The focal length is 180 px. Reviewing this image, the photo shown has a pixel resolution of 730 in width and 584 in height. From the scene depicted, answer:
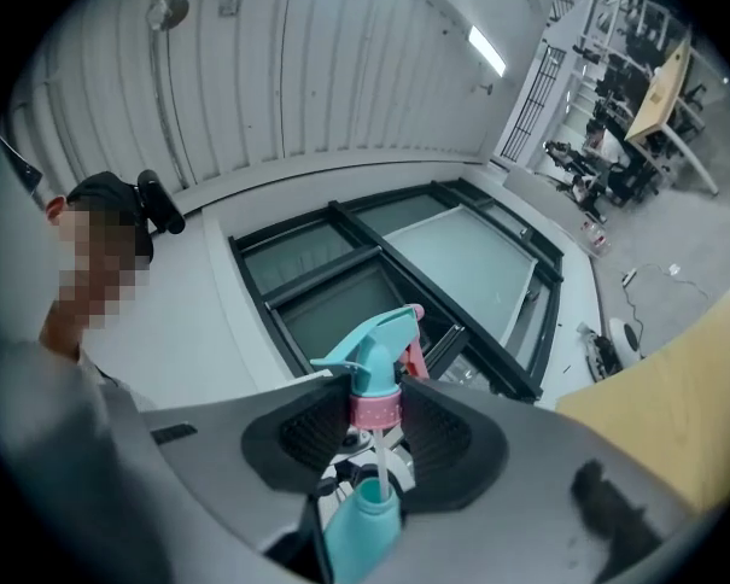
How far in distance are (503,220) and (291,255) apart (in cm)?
287.5

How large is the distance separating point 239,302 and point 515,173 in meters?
3.542

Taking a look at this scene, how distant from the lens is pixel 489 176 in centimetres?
238.6

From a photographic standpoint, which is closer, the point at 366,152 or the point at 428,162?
the point at 366,152

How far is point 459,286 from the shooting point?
133.8 centimetres

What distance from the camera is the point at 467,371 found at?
118.3 cm

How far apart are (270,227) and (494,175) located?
12.175ft

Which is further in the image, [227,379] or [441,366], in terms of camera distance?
[441,366]

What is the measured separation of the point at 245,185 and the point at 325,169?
2.229ft

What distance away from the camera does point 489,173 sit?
2563 mm

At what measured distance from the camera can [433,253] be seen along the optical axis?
1.510m

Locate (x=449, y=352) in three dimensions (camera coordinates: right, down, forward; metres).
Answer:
(0.467, 0.342, 0.929)

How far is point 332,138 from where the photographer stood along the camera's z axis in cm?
140.7

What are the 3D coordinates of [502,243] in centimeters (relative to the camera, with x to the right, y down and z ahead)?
(166.1, -59.3, 183.2)

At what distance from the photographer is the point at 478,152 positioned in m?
2.851

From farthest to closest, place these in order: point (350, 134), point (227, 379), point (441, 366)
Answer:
point (350, 134) → point (441, 366) → point (227, 379)

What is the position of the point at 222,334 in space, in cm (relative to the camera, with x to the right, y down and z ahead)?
(-54.7, 16.5, 59.9)

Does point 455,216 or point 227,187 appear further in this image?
point 455,216

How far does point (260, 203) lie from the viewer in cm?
124.9

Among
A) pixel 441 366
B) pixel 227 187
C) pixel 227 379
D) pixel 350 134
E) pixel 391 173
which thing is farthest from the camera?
pixel 391 173

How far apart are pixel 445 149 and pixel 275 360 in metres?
3.481

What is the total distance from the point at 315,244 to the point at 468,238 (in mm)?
1571

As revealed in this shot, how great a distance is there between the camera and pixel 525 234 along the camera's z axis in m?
2.010
